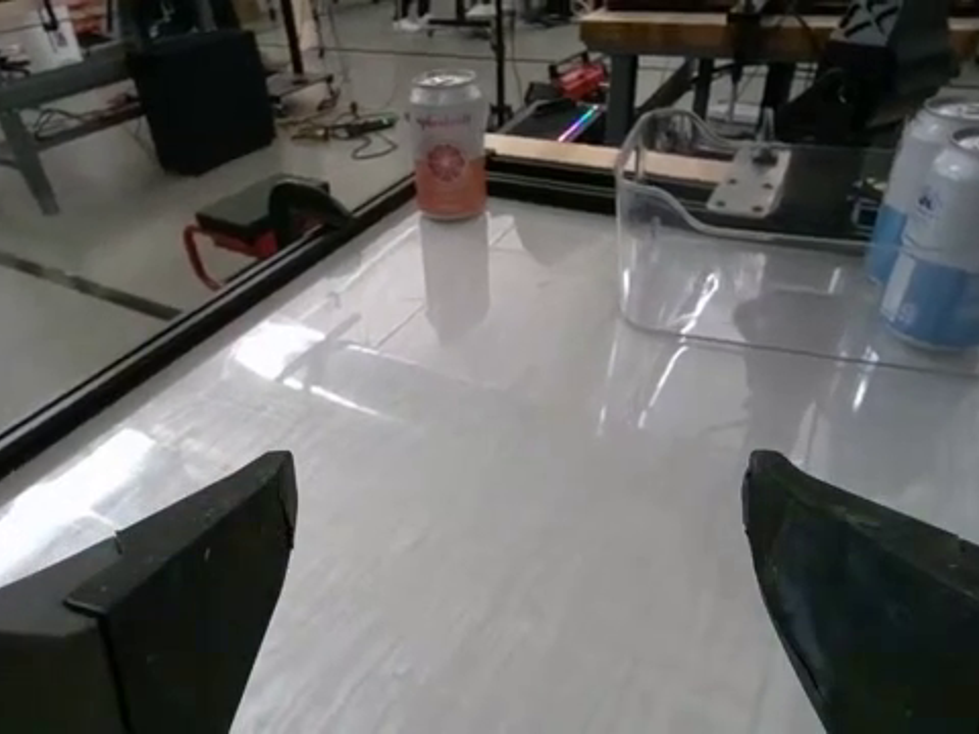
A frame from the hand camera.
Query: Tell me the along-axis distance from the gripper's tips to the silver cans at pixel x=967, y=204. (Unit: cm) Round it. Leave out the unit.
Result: 28
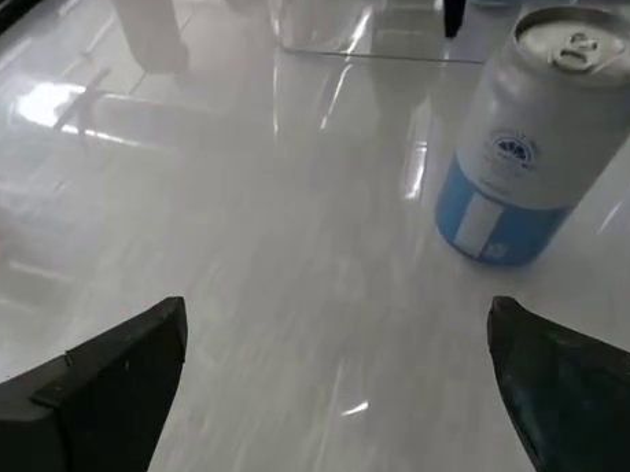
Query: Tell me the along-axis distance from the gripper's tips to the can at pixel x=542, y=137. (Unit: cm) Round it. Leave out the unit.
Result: 9
